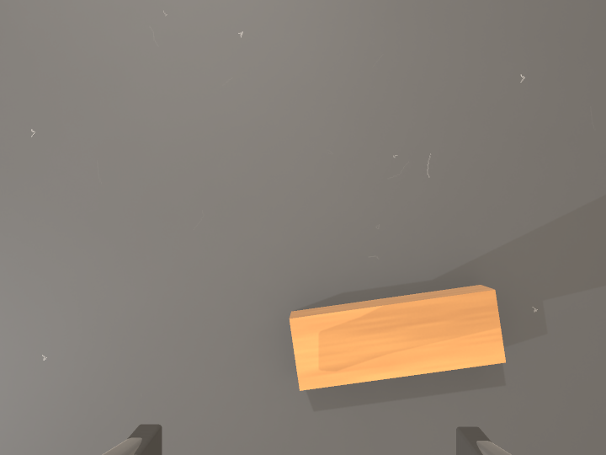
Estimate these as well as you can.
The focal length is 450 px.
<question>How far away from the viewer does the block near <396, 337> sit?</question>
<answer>roughly 17 centimetres</answer>
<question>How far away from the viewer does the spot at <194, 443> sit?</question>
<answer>roughly 19 centimetres</answer>
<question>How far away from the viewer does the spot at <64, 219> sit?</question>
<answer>roughly 19 centimetres</answer>
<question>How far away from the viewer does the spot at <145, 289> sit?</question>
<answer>roughly 19 centimetres</answer>
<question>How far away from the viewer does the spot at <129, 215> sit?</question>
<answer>roughly 19 centimetres</answer>
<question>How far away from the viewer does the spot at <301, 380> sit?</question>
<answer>roughly 17 centimetres</answer>
